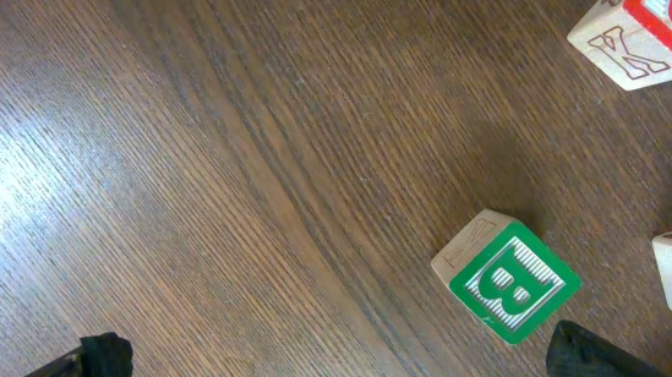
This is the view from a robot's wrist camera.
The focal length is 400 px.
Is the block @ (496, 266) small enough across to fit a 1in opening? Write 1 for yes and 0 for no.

0

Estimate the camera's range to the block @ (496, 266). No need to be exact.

13cm

